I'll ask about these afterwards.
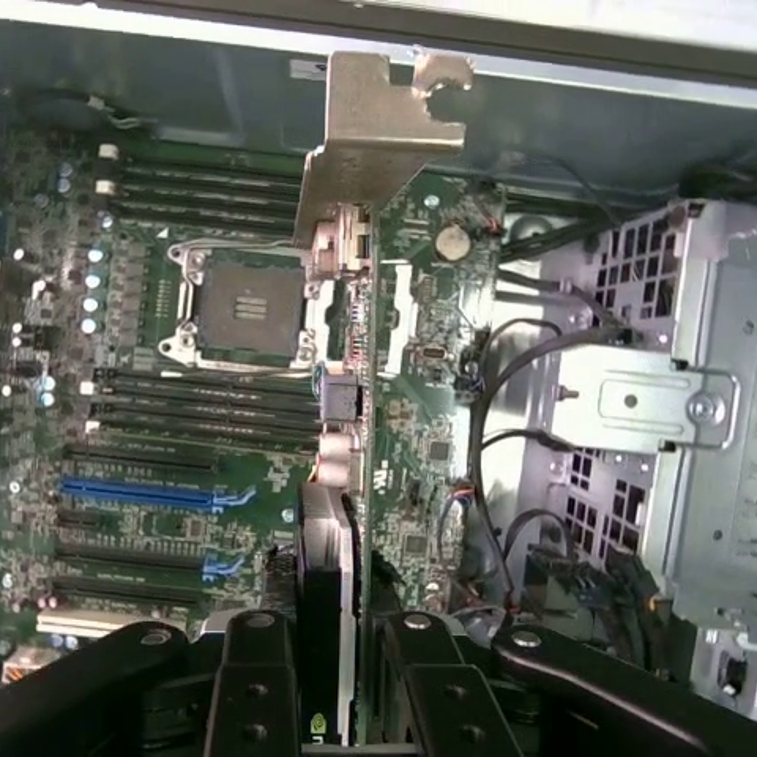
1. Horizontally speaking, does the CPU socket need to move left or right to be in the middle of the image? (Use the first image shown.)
right
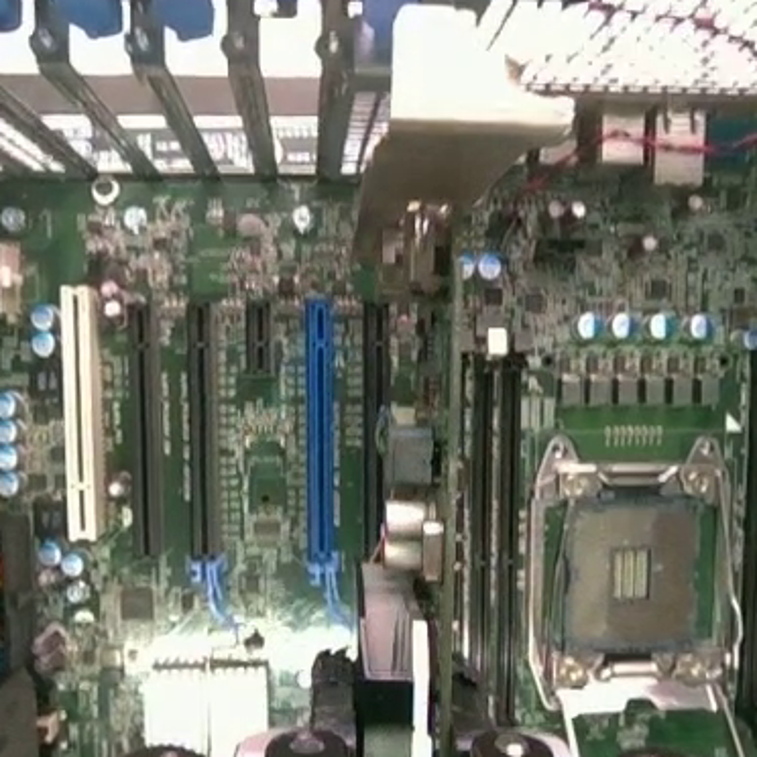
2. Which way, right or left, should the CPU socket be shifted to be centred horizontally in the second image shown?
left
